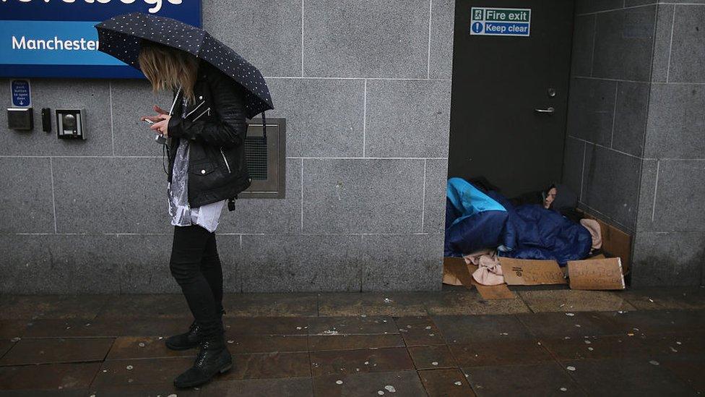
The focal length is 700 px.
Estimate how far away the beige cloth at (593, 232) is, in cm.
628.9
